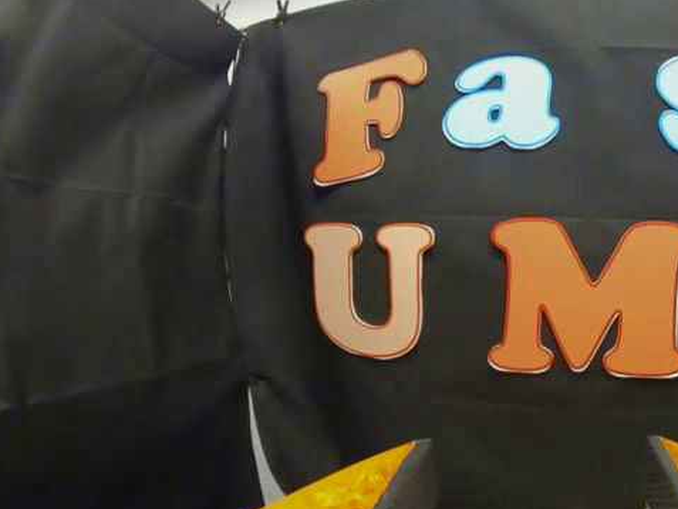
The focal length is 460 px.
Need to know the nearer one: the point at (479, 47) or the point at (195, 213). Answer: point at (479, 47)
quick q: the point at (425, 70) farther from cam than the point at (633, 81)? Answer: Yes.
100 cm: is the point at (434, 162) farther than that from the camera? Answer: No.
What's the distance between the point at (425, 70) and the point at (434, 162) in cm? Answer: 25.5
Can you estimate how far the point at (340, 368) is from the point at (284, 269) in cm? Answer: 29.6
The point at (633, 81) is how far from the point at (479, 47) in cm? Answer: 34.2
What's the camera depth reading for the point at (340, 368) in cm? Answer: 100.0
